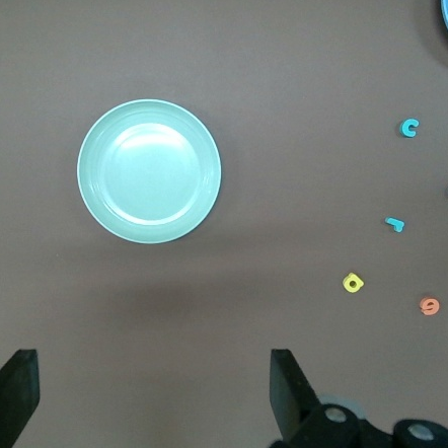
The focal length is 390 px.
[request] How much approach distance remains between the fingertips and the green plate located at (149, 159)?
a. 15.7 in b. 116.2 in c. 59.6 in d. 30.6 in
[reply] a.
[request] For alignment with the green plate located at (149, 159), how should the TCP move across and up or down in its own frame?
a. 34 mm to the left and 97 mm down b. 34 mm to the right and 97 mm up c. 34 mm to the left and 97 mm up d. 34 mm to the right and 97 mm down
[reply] c.
